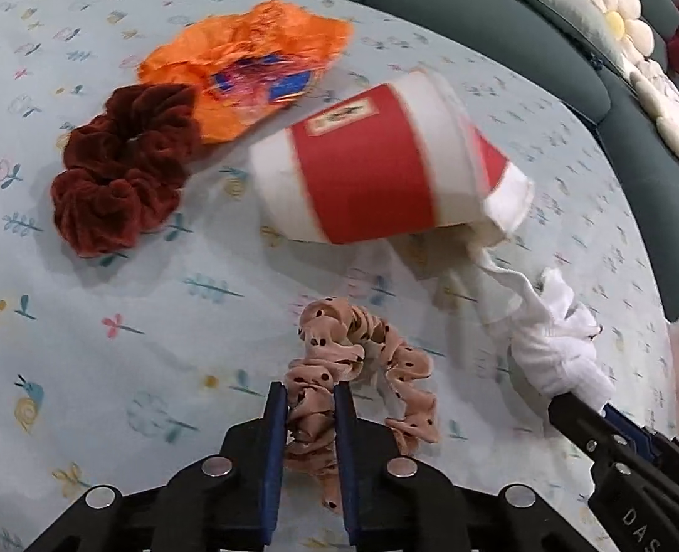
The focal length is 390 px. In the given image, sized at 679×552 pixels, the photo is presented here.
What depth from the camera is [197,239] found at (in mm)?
160

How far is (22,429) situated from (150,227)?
0.097 metres

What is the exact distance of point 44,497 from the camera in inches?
3.59

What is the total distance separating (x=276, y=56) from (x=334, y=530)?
263 millimetres

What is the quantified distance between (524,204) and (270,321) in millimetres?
162

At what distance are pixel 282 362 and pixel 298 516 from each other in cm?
6.2

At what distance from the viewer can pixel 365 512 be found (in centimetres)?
6.4

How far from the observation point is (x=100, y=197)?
4.80 inches

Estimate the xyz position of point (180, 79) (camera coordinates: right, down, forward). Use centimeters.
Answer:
(-8.1, -10.5, 17.2)

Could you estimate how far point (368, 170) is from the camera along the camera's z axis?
14.8 cm

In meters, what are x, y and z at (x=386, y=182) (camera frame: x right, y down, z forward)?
(0.019, -0.037, 0.149)

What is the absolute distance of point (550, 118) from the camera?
36.2cm

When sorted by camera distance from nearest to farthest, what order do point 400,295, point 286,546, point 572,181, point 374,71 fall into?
point 286,546 → point 400,295 → point 374,71 → point 572,181

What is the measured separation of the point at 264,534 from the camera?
0.196 feet

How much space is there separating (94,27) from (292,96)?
0.555ft

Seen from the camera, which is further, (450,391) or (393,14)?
(393,14)

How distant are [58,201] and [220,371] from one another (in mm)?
97

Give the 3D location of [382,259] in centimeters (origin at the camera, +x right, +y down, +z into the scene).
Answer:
(2.1, -0.8, 18.9)

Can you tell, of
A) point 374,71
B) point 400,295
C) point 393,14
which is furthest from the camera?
point 393,14

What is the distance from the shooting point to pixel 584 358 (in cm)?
16.0

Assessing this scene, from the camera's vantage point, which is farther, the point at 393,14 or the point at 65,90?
the point at 393,14

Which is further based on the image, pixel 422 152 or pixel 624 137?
pixel 624 137

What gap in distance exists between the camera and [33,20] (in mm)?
183
